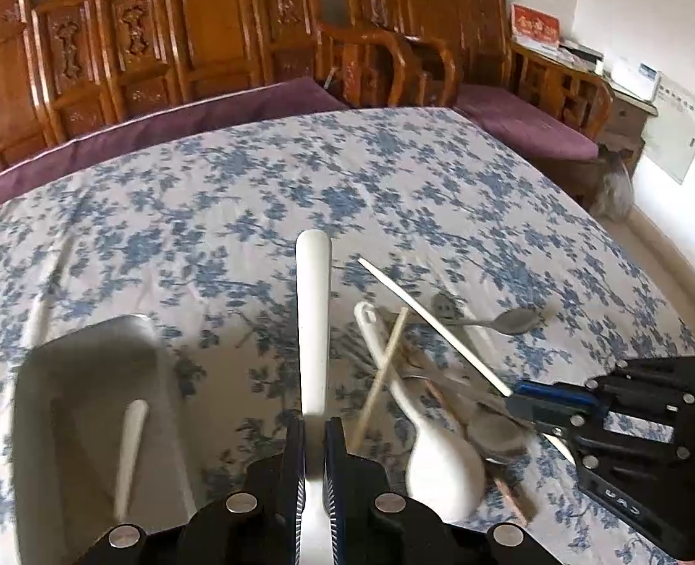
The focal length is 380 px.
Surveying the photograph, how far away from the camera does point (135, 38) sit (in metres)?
0.865

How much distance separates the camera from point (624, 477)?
0.391 feet

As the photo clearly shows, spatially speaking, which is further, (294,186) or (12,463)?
(294,186)

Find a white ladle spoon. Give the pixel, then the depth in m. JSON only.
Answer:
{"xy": [430, 451], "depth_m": 0.212}

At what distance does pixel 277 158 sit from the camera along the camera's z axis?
0.505 metres

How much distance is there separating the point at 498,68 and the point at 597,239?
125.8 cm

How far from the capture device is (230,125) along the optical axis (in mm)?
862

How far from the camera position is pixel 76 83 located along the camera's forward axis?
0.848 meters

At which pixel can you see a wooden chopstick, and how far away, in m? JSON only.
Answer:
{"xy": [380, 378], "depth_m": 0.261}

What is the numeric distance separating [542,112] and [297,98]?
850 mm

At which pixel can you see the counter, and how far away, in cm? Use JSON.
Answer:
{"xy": [193, 235], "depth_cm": 38.0}

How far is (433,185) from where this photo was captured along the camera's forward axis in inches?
18.73

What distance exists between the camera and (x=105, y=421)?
0.224m

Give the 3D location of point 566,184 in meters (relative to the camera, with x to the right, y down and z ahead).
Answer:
(0.699, -0.332, 1.044)

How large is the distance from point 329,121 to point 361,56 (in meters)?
0.402

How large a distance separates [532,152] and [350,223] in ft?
2.552

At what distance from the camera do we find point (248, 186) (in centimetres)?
44.9

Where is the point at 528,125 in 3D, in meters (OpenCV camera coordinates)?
(0.539, -0.480, 0.972)

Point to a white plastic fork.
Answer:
(313, 309)

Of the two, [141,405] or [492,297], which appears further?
[492,297]

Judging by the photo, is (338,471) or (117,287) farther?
(117,287)
